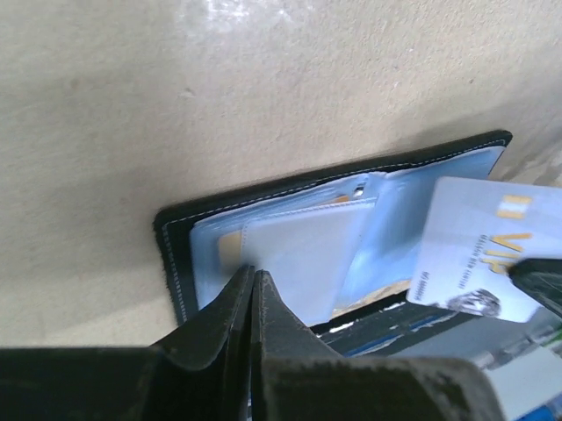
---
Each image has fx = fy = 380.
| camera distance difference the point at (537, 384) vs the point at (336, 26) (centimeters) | 243.3 |
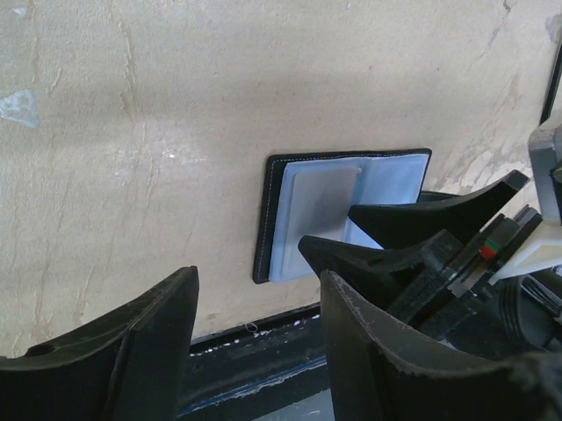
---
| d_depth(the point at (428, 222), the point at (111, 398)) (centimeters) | 17.7 |
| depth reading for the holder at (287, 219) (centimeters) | 27.3 |
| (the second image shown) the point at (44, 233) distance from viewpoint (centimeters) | 20.4 |
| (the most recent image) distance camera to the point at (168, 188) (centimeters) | 22.7 |
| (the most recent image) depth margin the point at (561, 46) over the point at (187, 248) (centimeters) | 9.7 |
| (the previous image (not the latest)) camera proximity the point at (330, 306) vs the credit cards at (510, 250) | credit cards at (510, 250) |
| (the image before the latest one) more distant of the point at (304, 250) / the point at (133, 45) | point at (304, 250) |
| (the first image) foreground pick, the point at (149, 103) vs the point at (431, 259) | point at (149, 103) |
